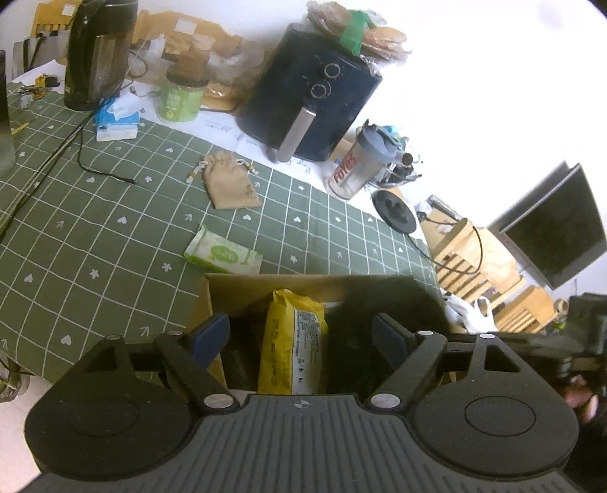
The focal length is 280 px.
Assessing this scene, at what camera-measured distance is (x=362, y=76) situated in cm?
48.9

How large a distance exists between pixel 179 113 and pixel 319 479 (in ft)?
2.09

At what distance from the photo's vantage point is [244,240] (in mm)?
459

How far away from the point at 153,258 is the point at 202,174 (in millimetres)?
203

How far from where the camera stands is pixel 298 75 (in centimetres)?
49.2

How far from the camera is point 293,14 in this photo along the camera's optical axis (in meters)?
0.64

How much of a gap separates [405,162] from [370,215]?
16.5 centimetres

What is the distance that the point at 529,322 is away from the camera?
0.94 metres

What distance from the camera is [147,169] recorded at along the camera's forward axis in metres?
0.43

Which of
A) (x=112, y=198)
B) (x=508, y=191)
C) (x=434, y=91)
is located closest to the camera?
(x=112, y=198)

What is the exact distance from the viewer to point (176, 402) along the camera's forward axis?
0.184 ft

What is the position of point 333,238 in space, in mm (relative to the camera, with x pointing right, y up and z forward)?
(66, 29, 572)

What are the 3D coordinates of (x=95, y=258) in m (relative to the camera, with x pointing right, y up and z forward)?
(-0.283, -0.007, 0.314)

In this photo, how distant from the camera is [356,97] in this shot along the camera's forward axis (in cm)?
53.8

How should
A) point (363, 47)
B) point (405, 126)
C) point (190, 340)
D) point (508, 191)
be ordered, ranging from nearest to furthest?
point (190, 340)
point (363, 47)
point (405, 126)
point (508, 191)

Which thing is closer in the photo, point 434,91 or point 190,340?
point 190,340

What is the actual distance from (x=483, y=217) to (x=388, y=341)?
133.4cm

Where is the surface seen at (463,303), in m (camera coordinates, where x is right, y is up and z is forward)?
(0.508, -0.159, 0.769)

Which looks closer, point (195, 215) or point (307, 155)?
point (195, 215)

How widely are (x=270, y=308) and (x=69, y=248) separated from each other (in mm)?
307

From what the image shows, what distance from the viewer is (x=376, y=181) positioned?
2.457 ft

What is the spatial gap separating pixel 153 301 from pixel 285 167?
42.7 centimetres
